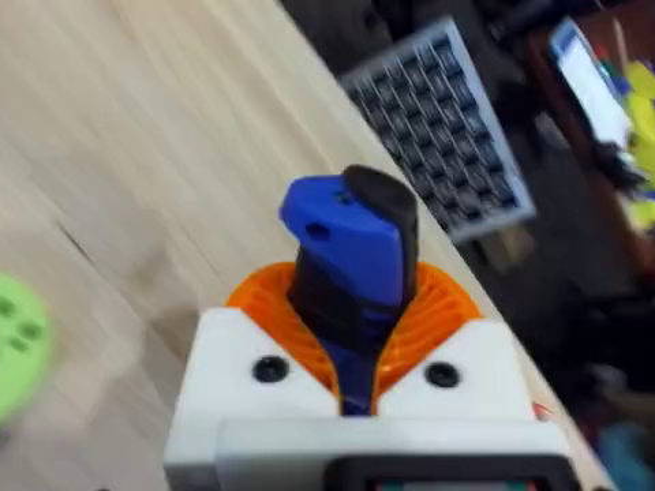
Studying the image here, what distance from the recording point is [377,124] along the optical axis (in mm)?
1573

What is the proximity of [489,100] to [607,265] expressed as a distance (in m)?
2.030

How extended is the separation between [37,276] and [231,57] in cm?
25.5

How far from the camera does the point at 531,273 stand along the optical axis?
235.0 centimetres

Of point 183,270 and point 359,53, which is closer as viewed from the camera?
point 183,270

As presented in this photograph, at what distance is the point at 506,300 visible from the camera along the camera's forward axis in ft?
7.100

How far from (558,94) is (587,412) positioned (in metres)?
1.409

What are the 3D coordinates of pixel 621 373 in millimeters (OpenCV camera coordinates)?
(1278, 555, 2132)

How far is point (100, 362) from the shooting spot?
30.7cm

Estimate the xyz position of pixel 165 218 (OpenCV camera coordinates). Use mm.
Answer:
(-116, -19, 362)

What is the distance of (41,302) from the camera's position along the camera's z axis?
11.72 inches

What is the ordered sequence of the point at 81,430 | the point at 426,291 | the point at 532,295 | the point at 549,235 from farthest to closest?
the point at 549,235 → the point at 532,295 → the point at 81,430 → the point at 426,291

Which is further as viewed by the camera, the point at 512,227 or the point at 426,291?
the point at 512,227

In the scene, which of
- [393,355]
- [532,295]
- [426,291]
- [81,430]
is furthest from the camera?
[532,295]

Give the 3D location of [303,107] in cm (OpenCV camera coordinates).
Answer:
(-2.3, -13.5, 48.6)

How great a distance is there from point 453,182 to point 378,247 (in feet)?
4.457

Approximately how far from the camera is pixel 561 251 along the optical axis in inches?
102.17

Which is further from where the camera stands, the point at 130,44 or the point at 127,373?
the point at 130,44

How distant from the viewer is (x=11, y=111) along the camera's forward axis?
32.4 centimetres

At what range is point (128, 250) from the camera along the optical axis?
13.32 inches

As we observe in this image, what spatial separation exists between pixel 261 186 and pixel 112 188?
0.120 meters

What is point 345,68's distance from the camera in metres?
1.998

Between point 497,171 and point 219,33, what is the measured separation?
1082 mm
